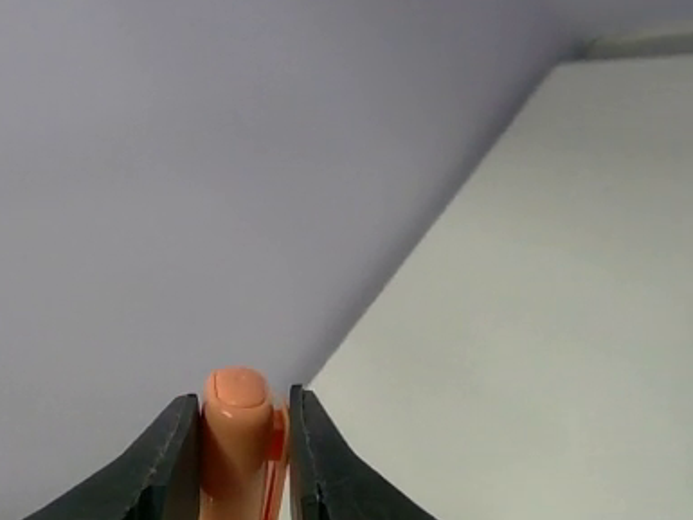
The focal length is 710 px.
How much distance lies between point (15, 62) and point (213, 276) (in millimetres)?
256

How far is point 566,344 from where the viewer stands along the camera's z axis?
509mm

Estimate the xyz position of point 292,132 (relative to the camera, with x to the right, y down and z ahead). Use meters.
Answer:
(-0.053, -0.120, 0.685)

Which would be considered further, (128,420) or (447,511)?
(128,420)

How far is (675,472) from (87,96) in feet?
1.720

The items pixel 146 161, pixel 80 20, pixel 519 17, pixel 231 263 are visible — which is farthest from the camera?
pixel 519 17

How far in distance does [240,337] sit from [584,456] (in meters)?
0.370

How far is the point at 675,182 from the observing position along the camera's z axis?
1.760 feet

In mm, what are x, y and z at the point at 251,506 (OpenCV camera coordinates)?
(-20, 51, 142)

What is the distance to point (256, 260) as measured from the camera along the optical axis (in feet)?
2.291

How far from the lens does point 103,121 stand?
2.031ft

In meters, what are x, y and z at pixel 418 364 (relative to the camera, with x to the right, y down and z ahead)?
(0.060, 0.090, 0.614)

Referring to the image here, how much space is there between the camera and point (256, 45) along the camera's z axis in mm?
657

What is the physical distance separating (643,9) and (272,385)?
1.598 ft

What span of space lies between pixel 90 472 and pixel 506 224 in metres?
0.466

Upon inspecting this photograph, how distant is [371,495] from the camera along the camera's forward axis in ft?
0.293

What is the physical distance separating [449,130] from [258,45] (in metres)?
0.213

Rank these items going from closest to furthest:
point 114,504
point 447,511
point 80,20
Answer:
point 114,504, point 447,511, point 80,20

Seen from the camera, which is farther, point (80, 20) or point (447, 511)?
point (80, 20)

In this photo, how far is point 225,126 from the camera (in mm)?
661

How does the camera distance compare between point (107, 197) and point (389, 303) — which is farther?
point (389, 303)

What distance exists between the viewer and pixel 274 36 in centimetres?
66.1

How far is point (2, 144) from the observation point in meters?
0.591
